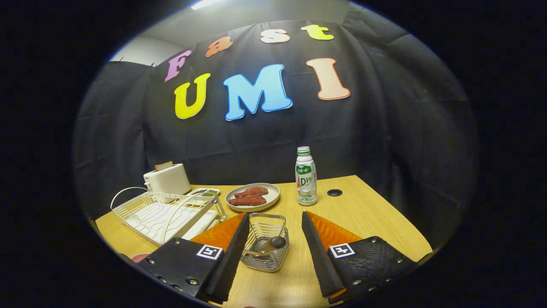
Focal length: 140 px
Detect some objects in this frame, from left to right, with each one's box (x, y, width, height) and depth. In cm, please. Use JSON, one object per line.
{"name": "white toaster", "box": [144, 163, 47, 40], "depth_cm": 49.7}
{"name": "yellow letter U", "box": [174, 73, 37, 46], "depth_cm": 66.9}
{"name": "blue letter M", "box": [223, 64, 69, 57], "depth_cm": 57.8}
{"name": "white plate", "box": [225, 183, 54, 29], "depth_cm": 47.7}
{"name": "reddish brown sausage", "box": [228, 195, 38, 11], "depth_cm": 44.1}
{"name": "reddish brown sausage", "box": [234, 187, 34, 11], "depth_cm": 50.5}
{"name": "white green bottle", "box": [295, 146, 22, 60], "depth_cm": 36.6}

